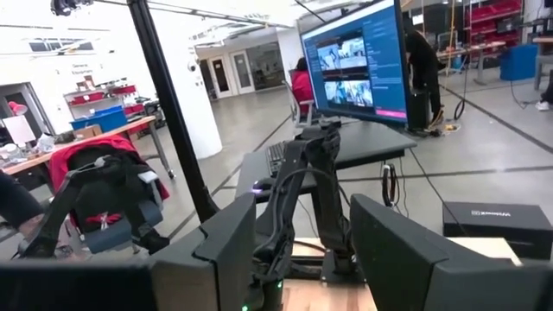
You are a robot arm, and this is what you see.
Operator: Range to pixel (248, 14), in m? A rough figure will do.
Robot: 5.2 m
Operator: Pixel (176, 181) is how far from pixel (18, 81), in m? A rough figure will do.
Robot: 3.3 m
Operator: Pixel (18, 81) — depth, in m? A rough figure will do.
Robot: 4.5 m
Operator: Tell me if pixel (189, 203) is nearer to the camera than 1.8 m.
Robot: no
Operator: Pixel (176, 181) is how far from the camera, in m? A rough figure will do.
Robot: 3.9 m
